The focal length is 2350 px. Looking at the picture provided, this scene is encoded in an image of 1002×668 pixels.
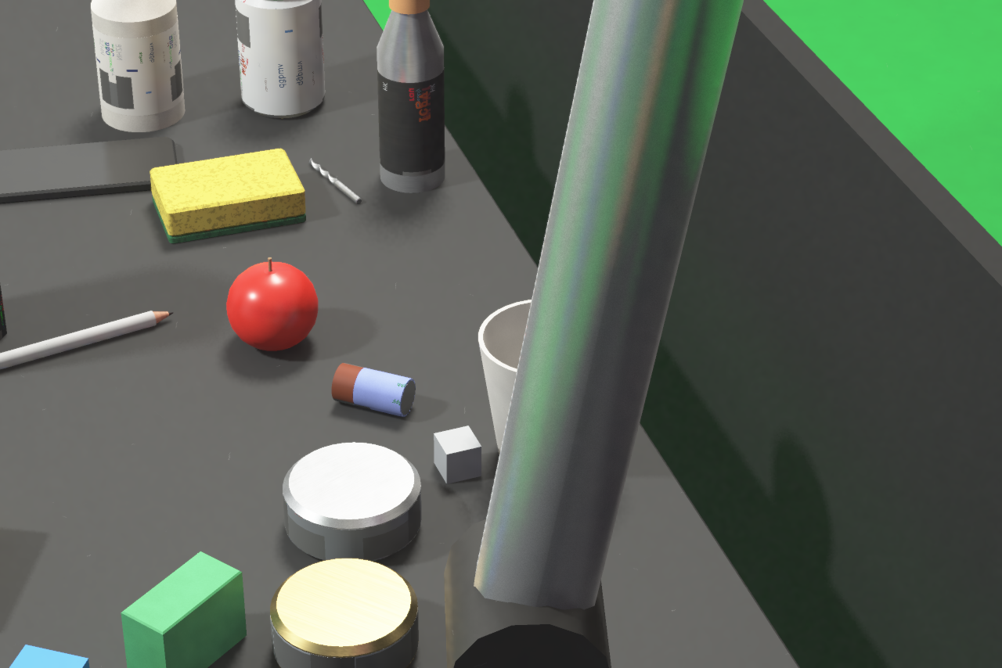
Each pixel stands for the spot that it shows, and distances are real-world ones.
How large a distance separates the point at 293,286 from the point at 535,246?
0.52 meters

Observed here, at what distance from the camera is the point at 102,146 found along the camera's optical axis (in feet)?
6.02

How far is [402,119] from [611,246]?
0.71 m

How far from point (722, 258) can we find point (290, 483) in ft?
1.26

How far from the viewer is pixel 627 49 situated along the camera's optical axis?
1.02 meters

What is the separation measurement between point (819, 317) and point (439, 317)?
11.29 inches

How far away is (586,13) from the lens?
1835 mm

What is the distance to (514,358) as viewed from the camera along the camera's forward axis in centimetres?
152.1

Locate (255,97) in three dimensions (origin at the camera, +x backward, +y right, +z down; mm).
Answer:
(-1880, -197, -190)

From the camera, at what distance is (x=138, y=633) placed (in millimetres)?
1316

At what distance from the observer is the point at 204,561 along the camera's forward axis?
1353mm

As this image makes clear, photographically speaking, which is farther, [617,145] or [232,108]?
[232,108]

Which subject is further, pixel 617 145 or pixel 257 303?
pixel 257 303

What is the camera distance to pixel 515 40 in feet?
6.64

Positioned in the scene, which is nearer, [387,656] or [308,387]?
[387,656]

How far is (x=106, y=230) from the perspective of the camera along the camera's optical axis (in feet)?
5.73

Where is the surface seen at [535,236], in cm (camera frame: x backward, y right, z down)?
(-207.1, 3.1, -8.6)
